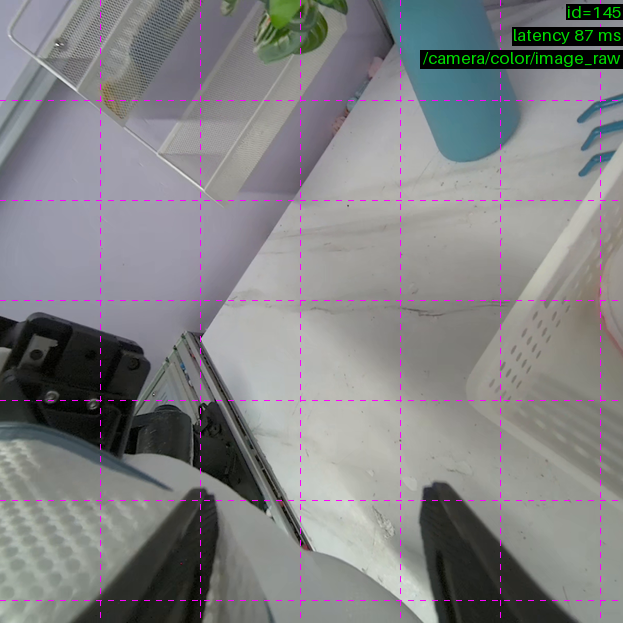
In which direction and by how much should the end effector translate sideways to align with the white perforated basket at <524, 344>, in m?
0.167 meters right.
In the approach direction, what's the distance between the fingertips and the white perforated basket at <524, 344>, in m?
0.177 meters.
